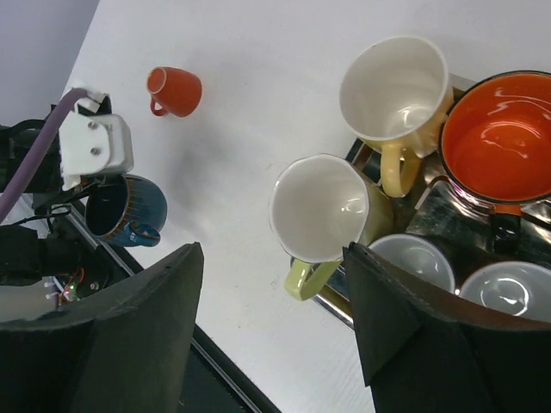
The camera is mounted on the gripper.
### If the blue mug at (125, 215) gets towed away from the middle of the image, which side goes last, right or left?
Right

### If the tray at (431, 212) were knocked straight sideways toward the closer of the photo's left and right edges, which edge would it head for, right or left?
Right

